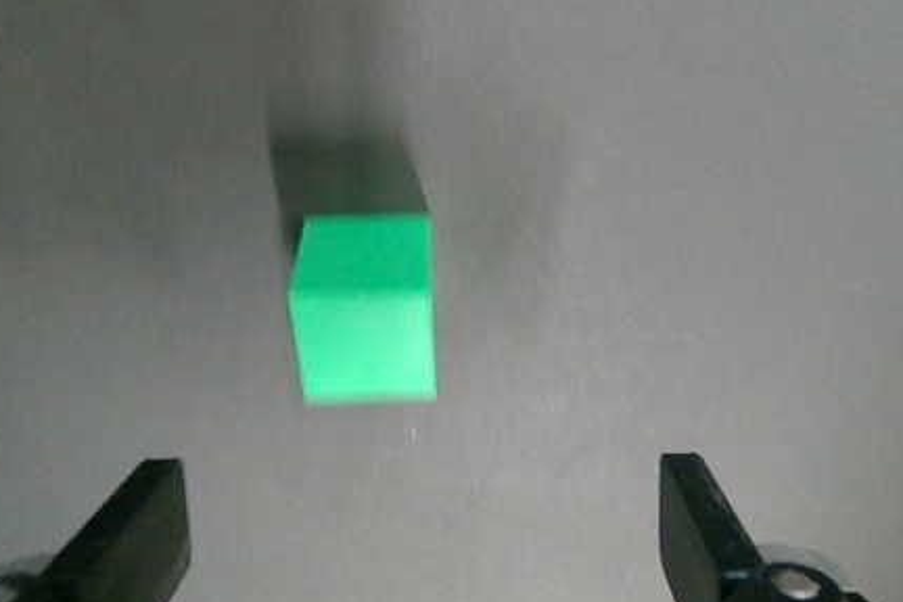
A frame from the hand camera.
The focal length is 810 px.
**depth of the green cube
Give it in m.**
0.198 m

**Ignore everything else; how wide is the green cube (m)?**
0.035 m

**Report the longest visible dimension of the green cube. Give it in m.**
0.050 m

